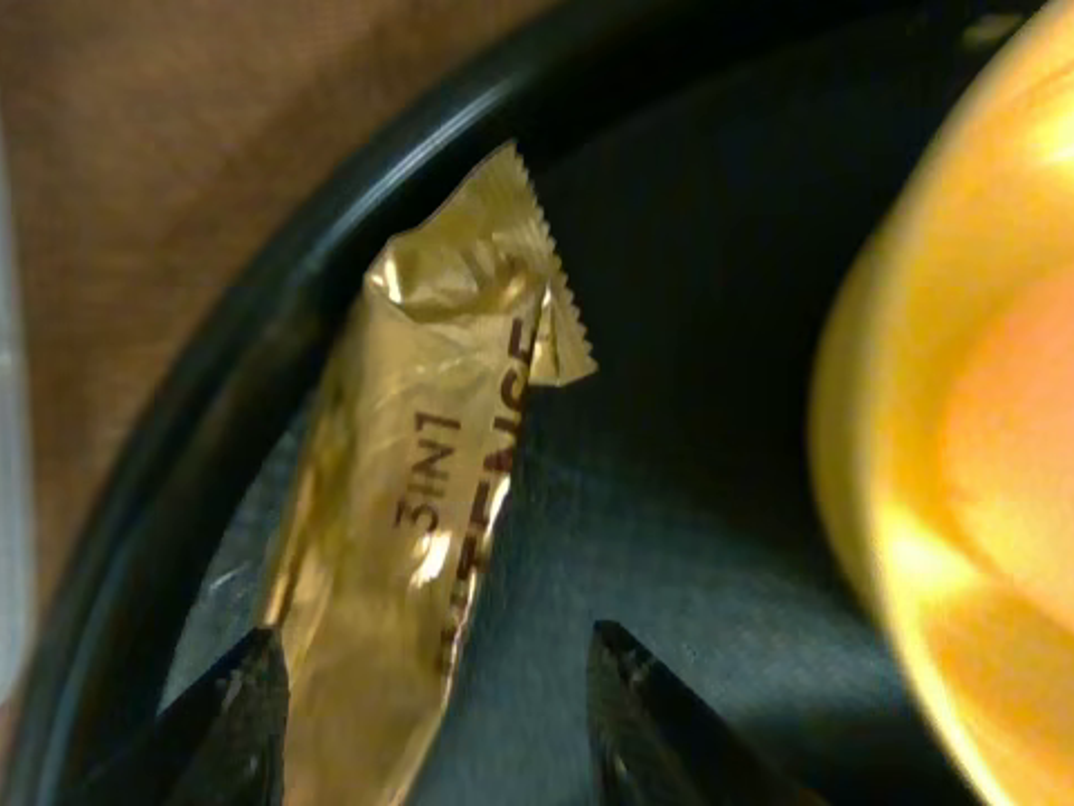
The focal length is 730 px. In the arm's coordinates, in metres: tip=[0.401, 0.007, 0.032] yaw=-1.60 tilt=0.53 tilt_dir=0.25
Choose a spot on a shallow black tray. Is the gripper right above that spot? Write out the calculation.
Shallow black tray: pixel (721, 122)
Spot straight below the gripper: (466, 605)
Error right in the picture ≈ 0.044 m
Error up in the picture ≈ 0.084 m
Picture right, in the arm's axes = (cos(yaw), sin(yaw)) = (cos(-1.60), sin(-1.60)) = (-0.029, -1.000)
Picture up, in the arm's axes = (-sin(yaw), cos(yaw)) = (1.000, -0.029)
Move = error right × picture right + error up × picture up = 0.044 × (-0.029, -1.000) + 0.084 × (1.000, -0.029) = (0.083, -0.046) m
Target = tip + move = (0.401, 0.007) + (0.083, -0.046) = (0.484, -0.039) m
Distance to move = √(0.083² + (-0.046)²) = 0.095 m
Lined up (within 0.02 m)? 0.095 ≥ 0.02, so no
